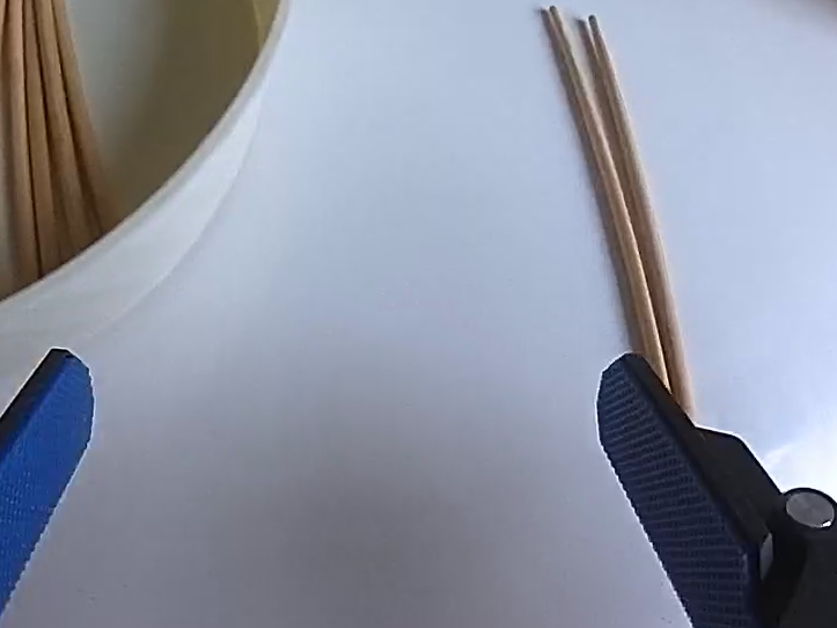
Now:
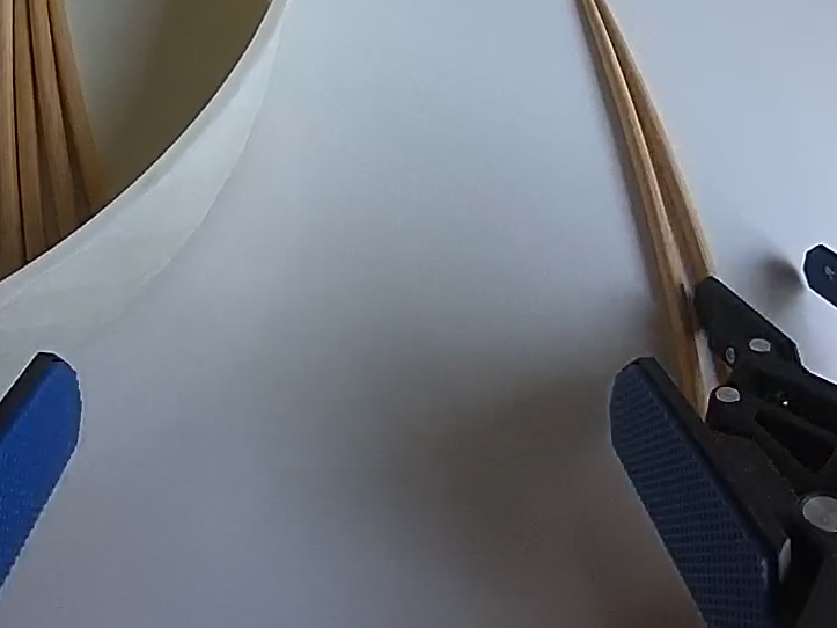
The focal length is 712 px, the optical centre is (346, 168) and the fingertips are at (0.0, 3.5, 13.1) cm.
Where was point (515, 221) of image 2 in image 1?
[496, 239]
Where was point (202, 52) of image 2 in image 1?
[201, 79]
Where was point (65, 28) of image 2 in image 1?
[72, 54]
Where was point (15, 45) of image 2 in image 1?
[26, 69]
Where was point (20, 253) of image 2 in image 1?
[35, 263]
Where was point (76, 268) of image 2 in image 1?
[89, 275]
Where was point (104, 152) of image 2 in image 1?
[112, 169]
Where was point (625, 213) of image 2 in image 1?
[598, 232]
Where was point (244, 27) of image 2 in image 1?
[242, 58]
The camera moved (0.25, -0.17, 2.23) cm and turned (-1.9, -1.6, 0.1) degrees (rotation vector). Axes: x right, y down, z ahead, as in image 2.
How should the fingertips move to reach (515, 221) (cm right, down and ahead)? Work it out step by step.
Same point in image 1: (496, 239)
Lens distortion: small
Corrected for the turn = (496, 239) rotated by (1.9, 1.6, -0.1) degrees = (517, 215)
Parallax in y = 215 - 221 = -6 px, too small to triangulate
Depth ~ 24.4 cm
Right of the camera = (x - centre x) * depth / focal length = (515 - 346) * 24.4 / 712 = 5.8 cm
Down from the camera = (y - centre y) * depth / focal length = (221 - 168) * 24.4 / 712 = 1.8 cm
From the fingertips = (right, down, depth) - fingertips = (5.8, 1.8, 24.4) - (0.0, 3.5, 13.1) = (5.8, -1.7, 11.3) cm
Between the fingers? no
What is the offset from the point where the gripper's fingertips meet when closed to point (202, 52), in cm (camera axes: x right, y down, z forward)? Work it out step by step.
Same point in image 1: (201, 79)
Lens distortion: small
Corrected for the turn = (201, 79) rotated by (1.9, 1.6, -0.1) degrees = (221, 56)
Parallax in x = 221 - 202 = 19 px
Pixels from centre = 221 - 346 = -125 px
Depth = (focal length * move right - pixels from centre * move ahead) / parallax = (712 * 0.25 - (-125) * 2.23) / 19 = (178 - (-278.75)) / 19 = 456.75 / 19 = 24.0 cm
Right of the camera = (x - centre x) * depth / focal length = (202 - 346) * 24.0 / 712 = -4.9 cm
Down from the camera = (y - centre y) * depth / focal length = (52 - 168) * 24.0 / 712 = -3.9 cm
From the fingertips = (right, down, depth) - fingertips = (-4.9, -3.9, 24.0) - (0.0, 3.5, 13.1) = (-4.9, -7.4, 10.9) cm
Between the fingers? no
